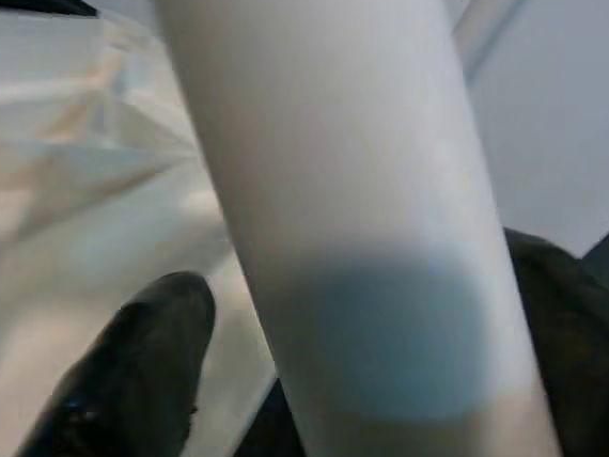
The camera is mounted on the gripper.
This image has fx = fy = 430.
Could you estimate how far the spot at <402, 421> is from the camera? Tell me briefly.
6.1 cm from the camera.
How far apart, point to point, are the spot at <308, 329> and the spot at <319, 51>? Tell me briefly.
Somewhere around 3.9 cm.
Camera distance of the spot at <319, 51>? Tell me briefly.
Depth: 5.6 cm.
